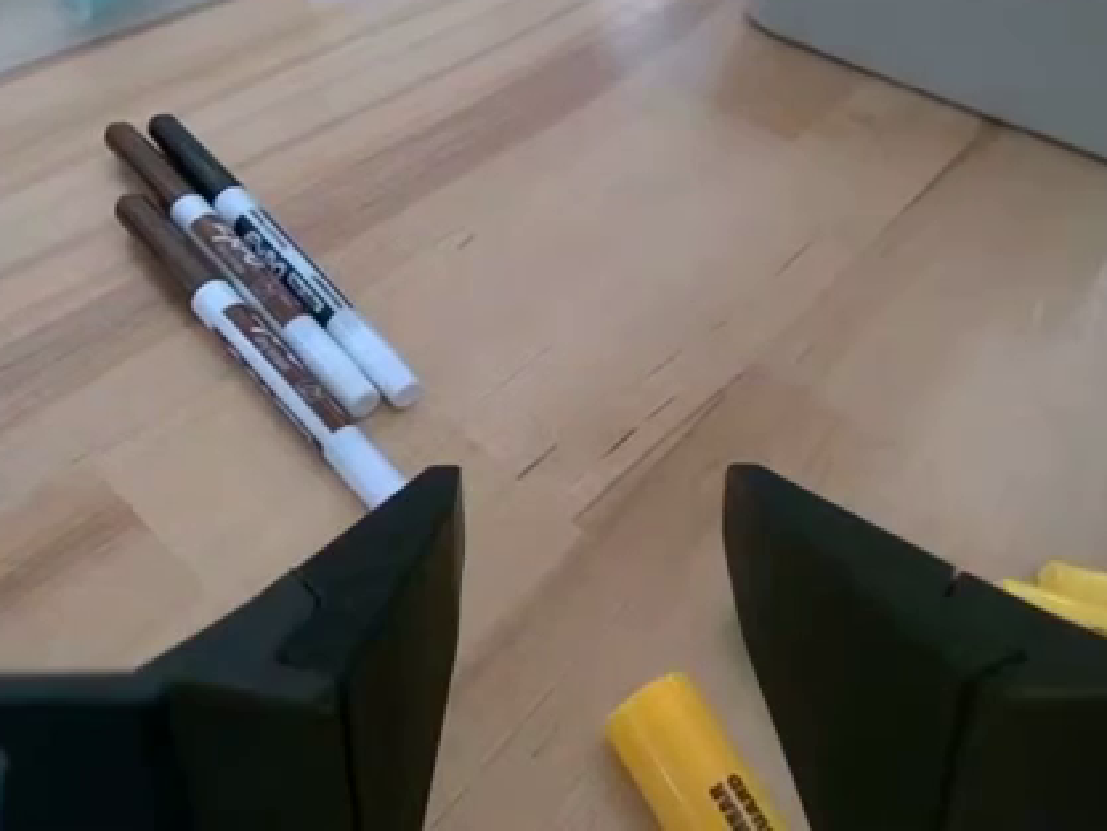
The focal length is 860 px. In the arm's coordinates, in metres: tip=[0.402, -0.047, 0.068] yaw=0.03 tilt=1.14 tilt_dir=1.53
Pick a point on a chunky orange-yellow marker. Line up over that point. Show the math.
Chunky orange-yellow marker: at (678, 760)
Where the gripper would land: (520, 743)
Offset right in the image ≈ 0.025 m
Offset up in the image ≈ -0.008 m
Image right, in the arm's axes = (cos(yaw), sin(yaw)) = (cos(0.03), sin(0.03)) = (1.000, 0.030)
Image up, in the arm's axes = (-sin(yaw), cos(yaw)) = (-0.030, 1.000)
Move = offset right × image right + offset up × image up = 0.025 × (1.000, 0.030) + (-0.008) × (-0.030, 1.000) = (0.025, -0.007) m
Target = tip + move = (0.402, -0.047) + (0.025, -0.007) = (0.427, -0.054) m
Distance to move = √(0.025² + (-0.007)²) = 0.026 m
Lined up already (within 0.02 m)? 0.026 ≥ 0.02, so no
